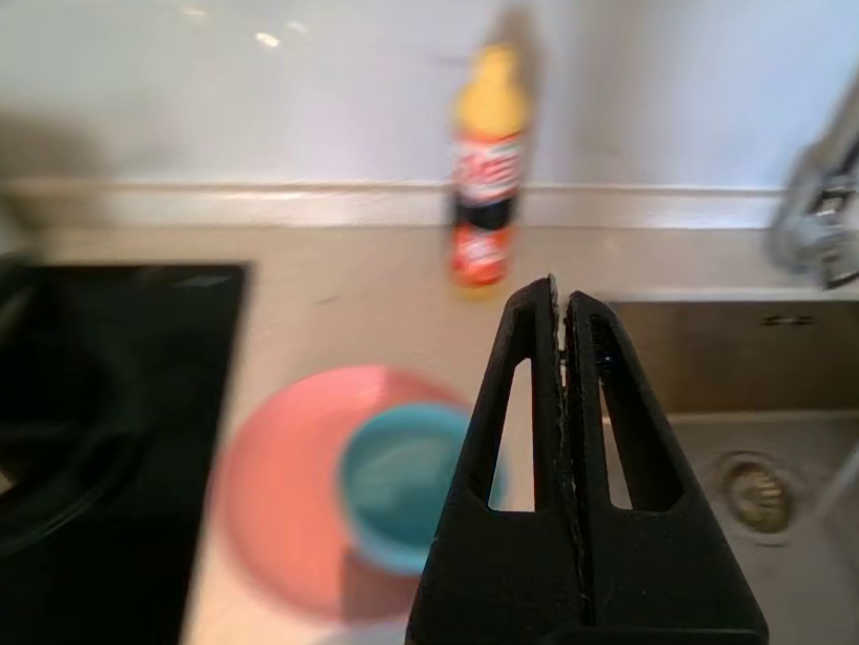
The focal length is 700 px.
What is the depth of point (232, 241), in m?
0.68
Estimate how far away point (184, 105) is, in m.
0.60
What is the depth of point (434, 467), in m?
0.53
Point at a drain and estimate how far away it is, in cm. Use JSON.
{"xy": [754, 491], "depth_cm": 80.0}
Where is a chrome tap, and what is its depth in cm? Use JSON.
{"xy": [810, 241], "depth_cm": 66.7}
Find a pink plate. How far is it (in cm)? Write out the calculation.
Pixel: (278, 478)
Endpoints: (296, 607), (364, 365)
Size in the image = √((364 − 296)² + (607 − 365)²) = 251 px
Real size ≈ 18.7 cm
Depth = focal length × real size / size in the image = 700 × 18.7 / 251 = 52.2 cm
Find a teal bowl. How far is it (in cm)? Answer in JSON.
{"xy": [399, 460], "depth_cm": 52.5}
